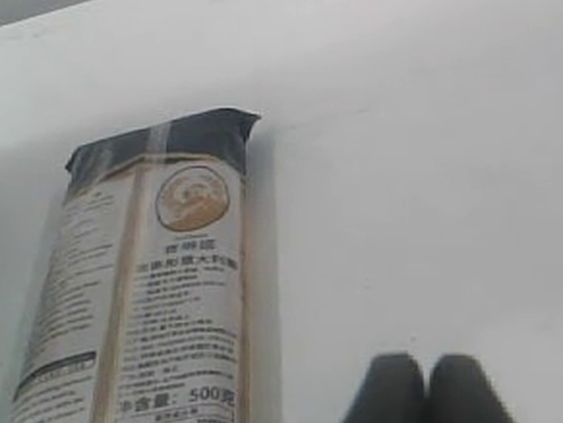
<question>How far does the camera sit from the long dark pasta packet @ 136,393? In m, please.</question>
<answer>0.355 m</answer>
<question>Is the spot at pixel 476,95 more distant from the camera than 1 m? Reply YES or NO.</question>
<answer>NO</answer>
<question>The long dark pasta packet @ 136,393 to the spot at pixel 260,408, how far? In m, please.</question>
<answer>0.045 m</answer>
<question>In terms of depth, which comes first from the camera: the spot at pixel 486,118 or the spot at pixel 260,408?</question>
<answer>the spot at pixel 260,408</answer>
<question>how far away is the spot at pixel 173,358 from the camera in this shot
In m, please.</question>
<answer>0.366 m</answer>
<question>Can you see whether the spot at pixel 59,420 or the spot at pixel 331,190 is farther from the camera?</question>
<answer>the spot at pixel 331,190</answer>
